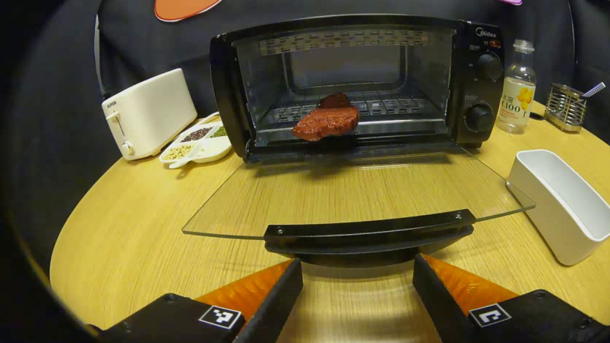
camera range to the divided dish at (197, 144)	39.0cm
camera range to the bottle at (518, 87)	21.9cm
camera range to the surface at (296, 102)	40.6cm
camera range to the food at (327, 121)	25.7cm
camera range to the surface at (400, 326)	11.1cm
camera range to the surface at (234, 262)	18.6cm
